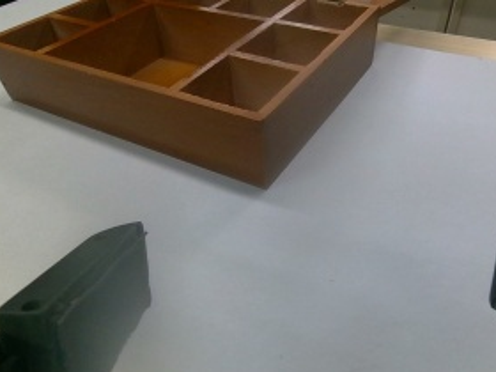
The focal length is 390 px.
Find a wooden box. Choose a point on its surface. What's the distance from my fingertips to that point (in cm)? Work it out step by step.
Where the fingertips would meet: pixel (315, 234), depth ~ 11.2 cm
Wooden box: pixel (213, 80), depth ~ 25.6 cm
Forward = object depth - fingertip depth = 25.6 - 11.2 = 14.4 cm
Right of the fingertips ~ -5.6 cm
Down from the fingertips ~ -9.4 cm
Straight-line distance = sqrt(forward**2 + right**2 + down**2) = sqrt(14.4**2 + (-5.6)**2 + (-9.4)**2) = 18.1 cm
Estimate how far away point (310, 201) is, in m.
0.231
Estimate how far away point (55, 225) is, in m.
0.225
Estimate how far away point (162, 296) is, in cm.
19.0
